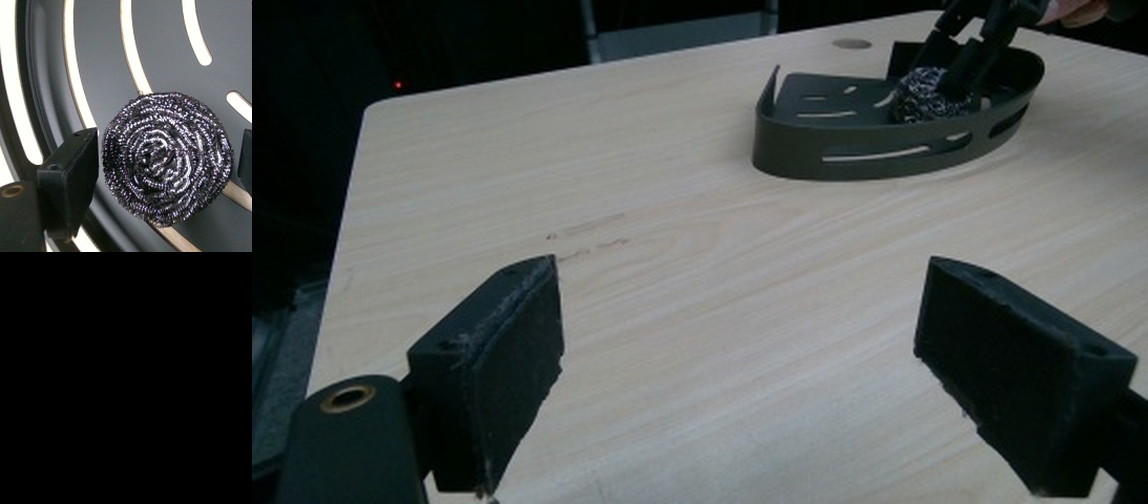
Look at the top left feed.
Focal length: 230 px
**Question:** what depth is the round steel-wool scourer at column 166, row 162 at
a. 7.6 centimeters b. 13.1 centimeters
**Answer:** a

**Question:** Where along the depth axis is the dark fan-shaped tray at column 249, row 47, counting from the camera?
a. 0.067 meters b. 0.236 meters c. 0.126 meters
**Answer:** c

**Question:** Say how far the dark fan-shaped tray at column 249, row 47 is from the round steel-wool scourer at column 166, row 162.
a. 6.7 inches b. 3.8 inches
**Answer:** b

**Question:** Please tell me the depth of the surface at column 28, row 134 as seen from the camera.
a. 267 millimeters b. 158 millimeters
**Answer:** b

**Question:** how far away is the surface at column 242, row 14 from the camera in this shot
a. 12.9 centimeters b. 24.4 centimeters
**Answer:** a

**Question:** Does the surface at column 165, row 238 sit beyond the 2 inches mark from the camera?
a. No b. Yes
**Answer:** b

